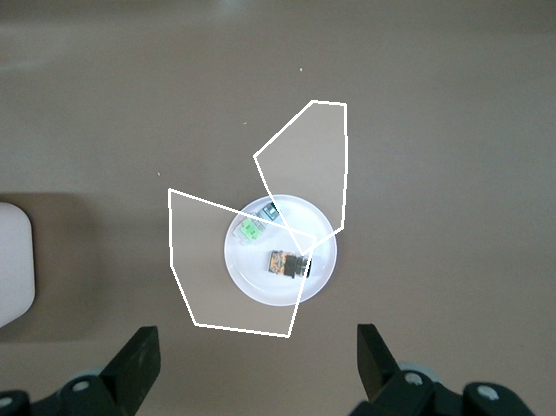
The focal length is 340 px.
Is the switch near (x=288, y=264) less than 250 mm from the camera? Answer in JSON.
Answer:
{"result": false}
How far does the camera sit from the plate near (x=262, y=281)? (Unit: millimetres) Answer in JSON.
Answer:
{"result_mm": 568}
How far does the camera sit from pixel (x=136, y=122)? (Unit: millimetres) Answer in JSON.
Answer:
{"result_mm": 560}
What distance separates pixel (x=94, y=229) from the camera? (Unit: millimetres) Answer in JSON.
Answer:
{"result_mm": 569}
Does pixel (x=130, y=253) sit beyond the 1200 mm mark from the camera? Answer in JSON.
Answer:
{"result": false}
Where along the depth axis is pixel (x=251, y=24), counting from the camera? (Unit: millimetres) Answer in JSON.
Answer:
{"result_mm": 551}
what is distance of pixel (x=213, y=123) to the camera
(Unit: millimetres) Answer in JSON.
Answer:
{"result_mm": 559}
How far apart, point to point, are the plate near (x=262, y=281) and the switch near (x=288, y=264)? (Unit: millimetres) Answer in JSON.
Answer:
{"result_mm": 63}
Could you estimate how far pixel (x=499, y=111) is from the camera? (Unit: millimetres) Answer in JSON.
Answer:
{"result_mm": 554}
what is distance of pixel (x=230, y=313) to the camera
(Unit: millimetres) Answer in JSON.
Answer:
{"result_mm": 575}
